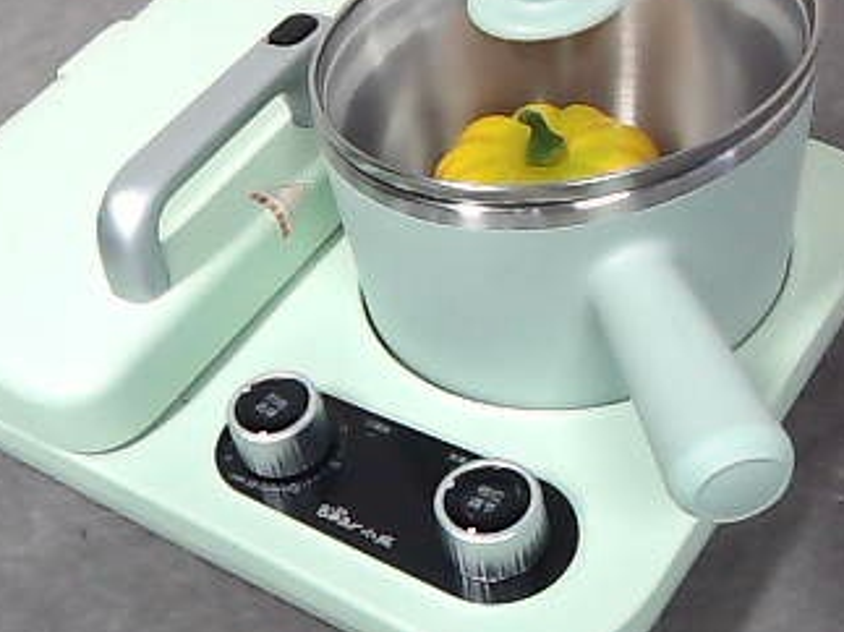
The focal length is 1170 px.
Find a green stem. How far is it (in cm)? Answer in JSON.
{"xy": [544, 150], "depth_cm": 39.3}
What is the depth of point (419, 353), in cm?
41.2
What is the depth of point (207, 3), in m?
0.559
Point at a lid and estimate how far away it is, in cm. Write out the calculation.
Position in the image: (701, 58)
Edges: (317, 57), (811, 57)
Apparent size = 811 − 317 = 494 px
Actual size ≈ 15.3 cm
Distance from the camera = focal length × actual size ÷ apparent size = 1170 × 15.3 ÷ 494 = 36.2 cm
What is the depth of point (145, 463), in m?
0.425
